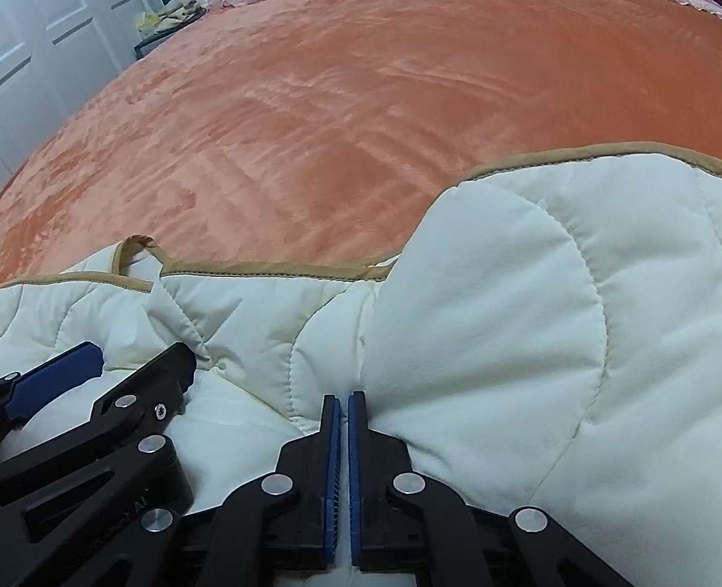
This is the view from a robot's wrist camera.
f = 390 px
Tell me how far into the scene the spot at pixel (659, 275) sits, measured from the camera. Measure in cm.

6.7

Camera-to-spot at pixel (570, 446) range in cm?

6.9

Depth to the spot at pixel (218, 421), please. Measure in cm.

11.2

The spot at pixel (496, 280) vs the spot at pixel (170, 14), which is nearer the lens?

spot at pixel (496, 280)

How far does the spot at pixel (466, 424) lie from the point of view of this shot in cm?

8.5

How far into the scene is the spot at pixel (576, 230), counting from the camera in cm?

7.9

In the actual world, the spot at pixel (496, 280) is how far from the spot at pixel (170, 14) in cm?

188.3

